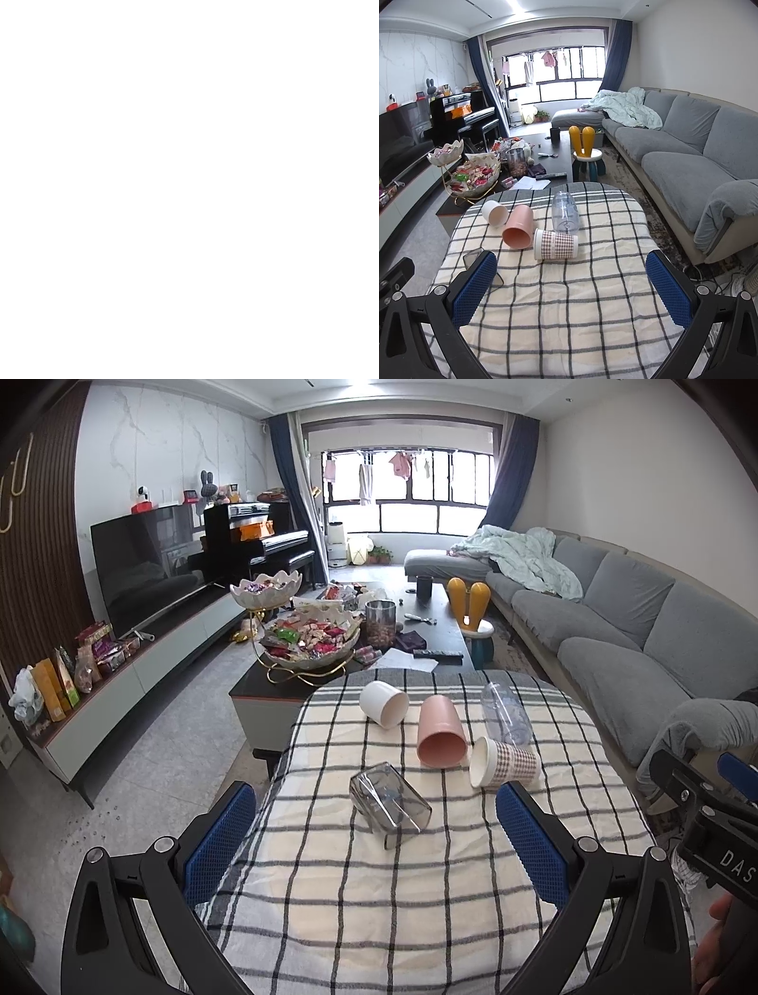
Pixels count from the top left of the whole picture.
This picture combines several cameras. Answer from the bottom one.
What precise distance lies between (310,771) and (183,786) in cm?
89.7

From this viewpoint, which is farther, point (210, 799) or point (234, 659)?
point (234, 659)

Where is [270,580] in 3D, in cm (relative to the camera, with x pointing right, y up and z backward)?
(-30.4, 34.7, -75.3)

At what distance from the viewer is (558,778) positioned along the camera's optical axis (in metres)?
0.390

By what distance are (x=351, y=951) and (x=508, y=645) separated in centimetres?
200.8

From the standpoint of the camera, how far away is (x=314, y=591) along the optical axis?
313.6 centimetres

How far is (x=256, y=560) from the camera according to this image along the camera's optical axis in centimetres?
207.9

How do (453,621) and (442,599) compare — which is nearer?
(453,621)

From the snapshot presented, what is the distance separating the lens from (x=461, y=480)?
135.92 inches

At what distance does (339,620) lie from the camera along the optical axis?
0.864 meters

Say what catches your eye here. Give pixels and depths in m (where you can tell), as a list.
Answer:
- houndstooth paper cup (503, 761): 0.355 m
- clear plastic cup (504, 709)
- TV cabinet (95, 695)
- white cup (384, 703): 0.459 m
- snack bowl (311, 644): 0.770 m
- coffee table (280, 682): 0.788 m

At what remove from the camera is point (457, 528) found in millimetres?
4051

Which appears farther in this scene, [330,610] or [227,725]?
[227,725]

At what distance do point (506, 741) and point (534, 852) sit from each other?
1.228 ft

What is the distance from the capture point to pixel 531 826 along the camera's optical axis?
7.9 centimetres

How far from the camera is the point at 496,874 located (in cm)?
28.2

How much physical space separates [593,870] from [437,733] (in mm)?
373

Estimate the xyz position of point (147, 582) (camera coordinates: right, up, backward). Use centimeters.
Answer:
(-154.3, 80.6, -140.8)
